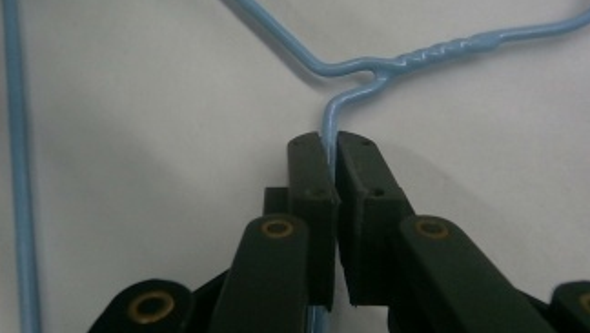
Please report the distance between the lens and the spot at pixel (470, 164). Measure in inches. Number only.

4.5

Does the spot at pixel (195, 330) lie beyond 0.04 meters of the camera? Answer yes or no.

Yes.

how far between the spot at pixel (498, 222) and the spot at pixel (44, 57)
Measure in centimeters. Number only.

15.5

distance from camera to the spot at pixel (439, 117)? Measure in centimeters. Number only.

11.9

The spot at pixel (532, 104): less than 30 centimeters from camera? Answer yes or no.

Yes.

